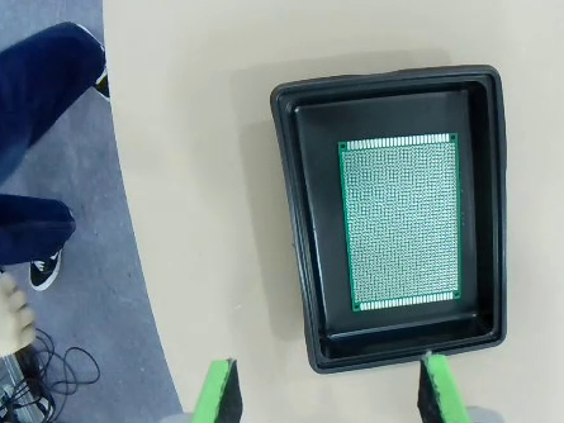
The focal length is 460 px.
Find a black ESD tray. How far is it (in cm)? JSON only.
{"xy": [322, 112], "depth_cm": 27.9}
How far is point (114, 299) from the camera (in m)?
1.230
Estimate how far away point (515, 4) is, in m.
0.265
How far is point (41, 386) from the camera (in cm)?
130.1
